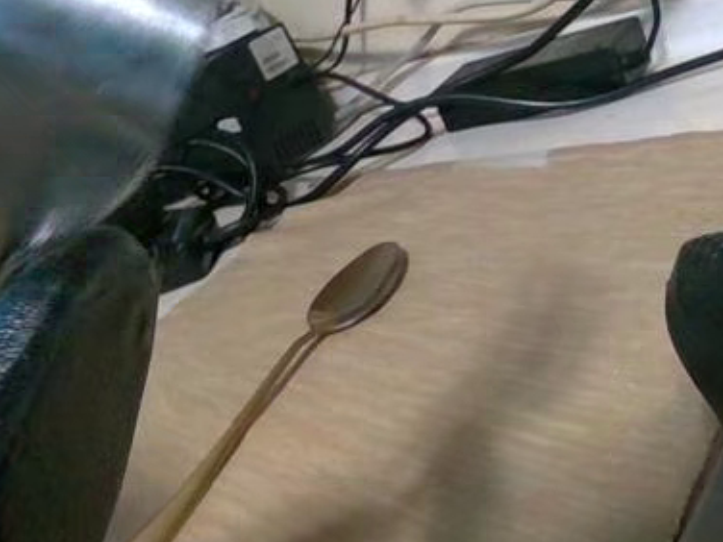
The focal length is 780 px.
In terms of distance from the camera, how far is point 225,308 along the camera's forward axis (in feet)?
1.399

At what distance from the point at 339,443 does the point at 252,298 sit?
0.542 ft

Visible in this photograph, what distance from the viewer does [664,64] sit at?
1.437 feet

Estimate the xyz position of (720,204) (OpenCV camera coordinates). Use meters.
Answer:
(0.140, -0.026, 0.297)

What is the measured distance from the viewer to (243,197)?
53.8 centimetres

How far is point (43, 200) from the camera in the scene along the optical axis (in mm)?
78

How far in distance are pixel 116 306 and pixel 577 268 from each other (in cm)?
24.2

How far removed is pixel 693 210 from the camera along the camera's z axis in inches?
11.85

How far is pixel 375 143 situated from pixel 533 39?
0.123m

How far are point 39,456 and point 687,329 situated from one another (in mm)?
75

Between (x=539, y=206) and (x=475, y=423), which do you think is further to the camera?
(x=539, y=206)

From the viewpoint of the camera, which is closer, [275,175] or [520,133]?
[520,133]

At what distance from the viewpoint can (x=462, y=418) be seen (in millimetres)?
253

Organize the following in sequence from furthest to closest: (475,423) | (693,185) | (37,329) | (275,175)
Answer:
(275,175) → (693,185) → (475,423) → (37,329)

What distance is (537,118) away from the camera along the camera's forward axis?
0.475 metres

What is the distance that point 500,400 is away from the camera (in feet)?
0.828

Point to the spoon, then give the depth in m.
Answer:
(277, 389), 0.323 m

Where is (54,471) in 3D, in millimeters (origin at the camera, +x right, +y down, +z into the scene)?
(-27, 18, 71)
